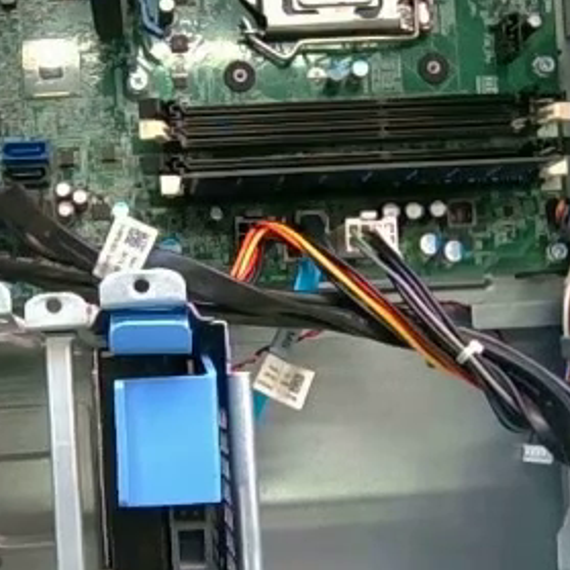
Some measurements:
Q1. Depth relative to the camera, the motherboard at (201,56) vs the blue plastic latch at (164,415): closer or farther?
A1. farther

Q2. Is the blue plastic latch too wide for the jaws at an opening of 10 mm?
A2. yes

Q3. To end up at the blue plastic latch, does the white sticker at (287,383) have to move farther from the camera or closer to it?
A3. closer

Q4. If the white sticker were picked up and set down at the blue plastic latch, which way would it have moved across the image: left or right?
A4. left

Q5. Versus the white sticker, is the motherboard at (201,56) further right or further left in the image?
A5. left

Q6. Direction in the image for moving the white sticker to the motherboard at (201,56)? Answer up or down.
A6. up

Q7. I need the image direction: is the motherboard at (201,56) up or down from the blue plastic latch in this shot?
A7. up

